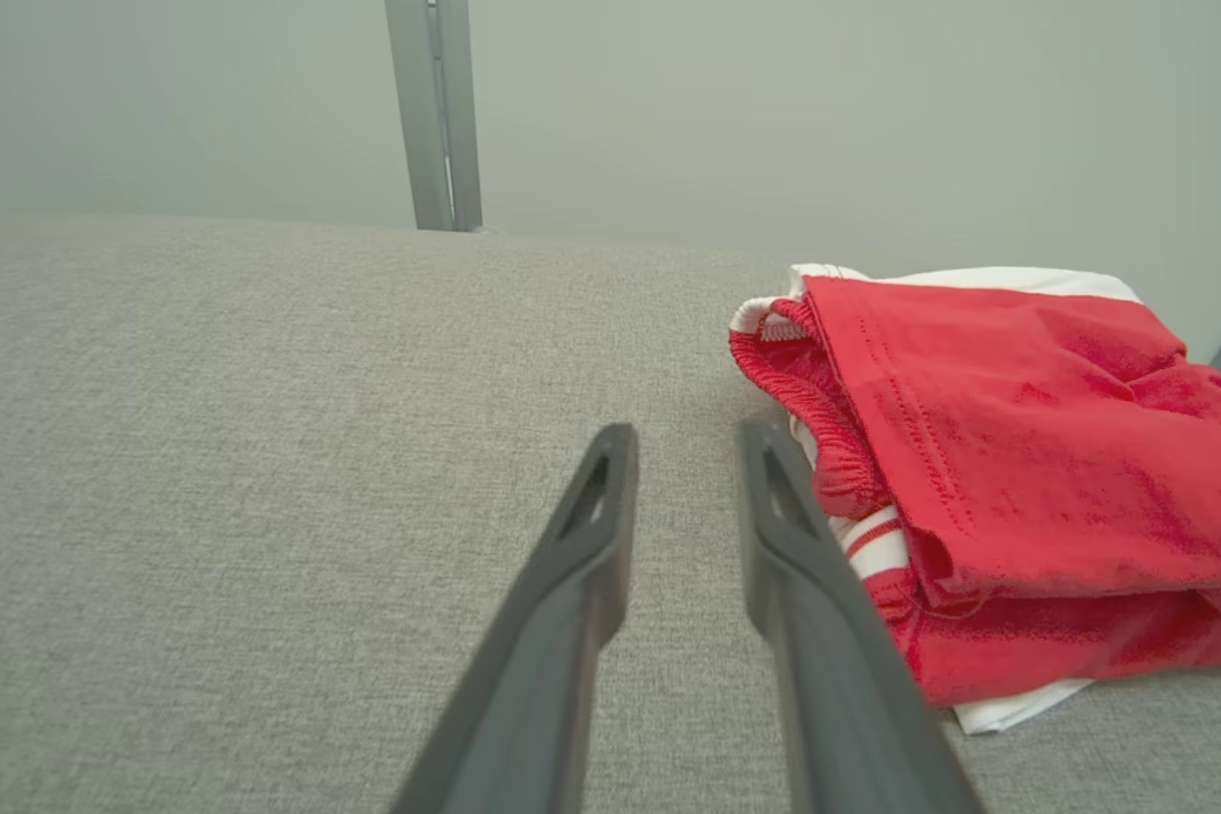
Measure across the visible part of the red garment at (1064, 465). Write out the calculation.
Actual span ≈ 12.6 cm
Endpoints: (1050, 297), (1083, 675)
Span in the image = sqrt((1083 - 1050)^2 + (675 - 297)^2) = 379 px
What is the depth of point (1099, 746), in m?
0.190
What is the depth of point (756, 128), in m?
0.698
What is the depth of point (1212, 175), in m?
0.715
